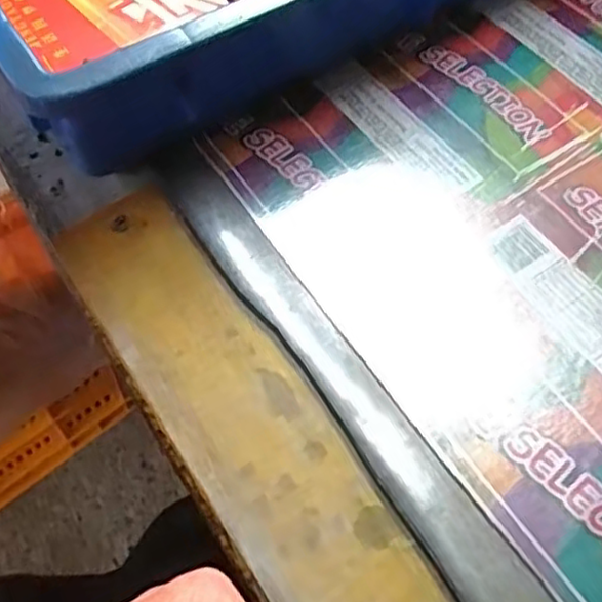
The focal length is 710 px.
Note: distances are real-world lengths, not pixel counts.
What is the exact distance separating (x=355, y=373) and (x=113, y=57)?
0.156m

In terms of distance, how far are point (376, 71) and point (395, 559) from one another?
24.3 cm

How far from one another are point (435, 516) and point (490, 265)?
0.362 ft

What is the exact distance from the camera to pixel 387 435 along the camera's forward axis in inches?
10.82

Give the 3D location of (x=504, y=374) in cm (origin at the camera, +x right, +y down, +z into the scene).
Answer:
(7.8, 2.7, 29.1)

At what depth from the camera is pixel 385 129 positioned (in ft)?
1.151

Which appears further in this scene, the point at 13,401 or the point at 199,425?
the point at 13,401

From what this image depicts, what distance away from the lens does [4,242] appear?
0.498 metres

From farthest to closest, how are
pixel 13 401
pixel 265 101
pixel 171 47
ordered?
pixel 13 401 > pixel 265 101 > pixel 171 47

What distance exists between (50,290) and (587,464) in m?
0.429

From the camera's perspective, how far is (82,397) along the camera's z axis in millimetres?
842

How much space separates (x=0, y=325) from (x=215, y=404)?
14.33 inches

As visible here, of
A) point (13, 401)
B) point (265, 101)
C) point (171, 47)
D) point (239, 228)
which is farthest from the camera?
point (13, 401)

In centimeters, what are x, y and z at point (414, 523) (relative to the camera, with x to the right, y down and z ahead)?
(3.8, 7.5, 26.2)

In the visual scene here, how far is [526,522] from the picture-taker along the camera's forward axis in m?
0.264

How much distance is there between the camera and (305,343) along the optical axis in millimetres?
290

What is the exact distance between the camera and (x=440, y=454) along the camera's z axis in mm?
272

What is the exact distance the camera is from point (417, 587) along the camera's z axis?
0.832ft

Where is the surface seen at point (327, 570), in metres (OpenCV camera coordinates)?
(0.008, 0.088, 0.254)

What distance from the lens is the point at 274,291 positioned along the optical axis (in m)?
0.299

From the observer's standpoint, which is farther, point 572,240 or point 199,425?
point 572,240

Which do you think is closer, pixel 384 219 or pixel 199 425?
pixel 199 425

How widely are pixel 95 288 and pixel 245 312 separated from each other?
0.065m
